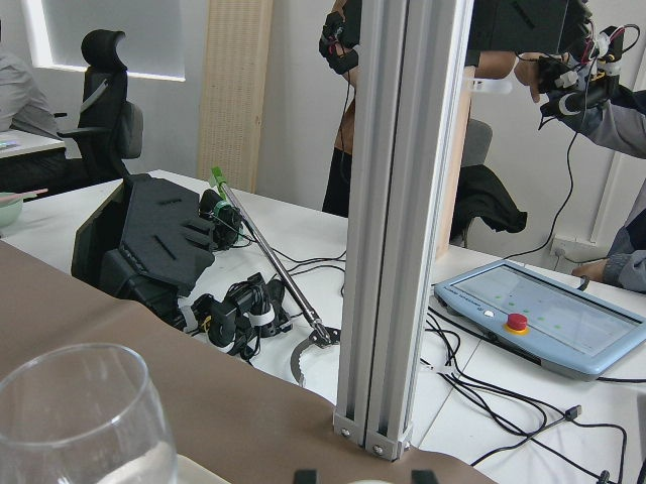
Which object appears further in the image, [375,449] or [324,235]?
[324,235]

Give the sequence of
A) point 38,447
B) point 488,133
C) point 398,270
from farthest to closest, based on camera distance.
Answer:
point 488,133, point 398,270, point 38,447

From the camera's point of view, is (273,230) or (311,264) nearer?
(311,264)

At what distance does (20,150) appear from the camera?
1.795m

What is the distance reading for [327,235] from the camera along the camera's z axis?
1127 millimetres

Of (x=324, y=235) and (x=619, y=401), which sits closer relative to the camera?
(x=619, y=401)

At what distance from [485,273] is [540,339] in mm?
218

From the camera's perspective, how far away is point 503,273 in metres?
0.907

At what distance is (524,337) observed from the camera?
2.321 feet

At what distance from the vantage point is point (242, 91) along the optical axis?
2534 millimetres

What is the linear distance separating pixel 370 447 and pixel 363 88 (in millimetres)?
298

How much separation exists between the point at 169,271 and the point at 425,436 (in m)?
0.427

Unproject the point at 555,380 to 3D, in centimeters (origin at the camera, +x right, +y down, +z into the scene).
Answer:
(33.1, 20.1, 66.8)

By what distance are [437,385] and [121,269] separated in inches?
18.71

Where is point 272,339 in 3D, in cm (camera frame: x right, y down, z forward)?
(-8.2, 15.5, 72.9)

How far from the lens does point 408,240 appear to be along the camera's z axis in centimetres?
33.0

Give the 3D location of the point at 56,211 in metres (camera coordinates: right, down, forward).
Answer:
(-0.690, -0.075, 1.199)

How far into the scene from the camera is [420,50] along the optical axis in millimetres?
282

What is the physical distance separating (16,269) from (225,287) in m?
0.331

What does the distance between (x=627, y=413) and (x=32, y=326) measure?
30.25 inches

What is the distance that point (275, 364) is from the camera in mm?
672

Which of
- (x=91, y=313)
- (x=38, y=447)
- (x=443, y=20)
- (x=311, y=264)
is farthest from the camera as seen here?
(x=311, y=264)

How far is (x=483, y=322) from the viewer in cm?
74.7
